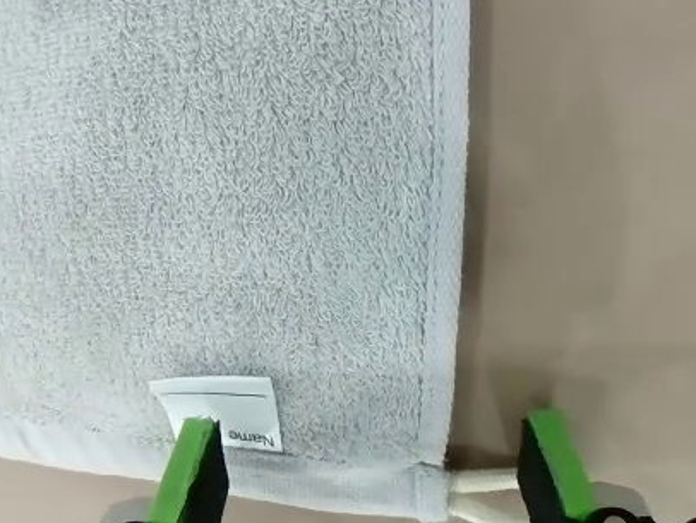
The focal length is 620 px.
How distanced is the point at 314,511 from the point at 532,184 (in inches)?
4.21

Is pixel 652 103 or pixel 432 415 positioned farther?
pixel 432 415

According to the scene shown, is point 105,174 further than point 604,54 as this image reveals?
Yes

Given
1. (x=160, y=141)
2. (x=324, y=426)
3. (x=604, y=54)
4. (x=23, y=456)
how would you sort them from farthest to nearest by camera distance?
(x=23, y=456) > (x=324, y=426) > (x=160, y=141) > (x=604, y=54)

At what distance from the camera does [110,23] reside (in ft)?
0.406

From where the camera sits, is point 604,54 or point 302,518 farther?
point 302,518

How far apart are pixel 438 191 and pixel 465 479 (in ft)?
0.250

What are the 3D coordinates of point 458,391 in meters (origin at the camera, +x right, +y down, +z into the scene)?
(0.026, 0.031, 0.144)

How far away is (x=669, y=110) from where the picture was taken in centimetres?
11.4

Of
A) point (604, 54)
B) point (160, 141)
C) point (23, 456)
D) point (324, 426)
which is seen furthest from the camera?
point (23, 456)

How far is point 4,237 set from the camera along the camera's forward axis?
147 mm

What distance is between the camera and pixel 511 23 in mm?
113

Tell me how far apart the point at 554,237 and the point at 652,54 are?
44mm

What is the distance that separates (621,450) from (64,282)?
0.150m

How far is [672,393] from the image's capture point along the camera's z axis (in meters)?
0.137

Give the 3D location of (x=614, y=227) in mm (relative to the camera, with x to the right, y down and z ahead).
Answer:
(57, -7, 125)

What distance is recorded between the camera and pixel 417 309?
5.45 inches

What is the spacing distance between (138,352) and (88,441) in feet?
0.133

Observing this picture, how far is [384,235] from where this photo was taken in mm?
133

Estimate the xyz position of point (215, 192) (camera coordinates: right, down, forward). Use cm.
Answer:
(-2.9, -1.5, 13.5)

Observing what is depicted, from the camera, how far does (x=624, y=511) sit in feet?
0.321

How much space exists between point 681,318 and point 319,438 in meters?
0.094

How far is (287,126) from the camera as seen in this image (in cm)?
12.7
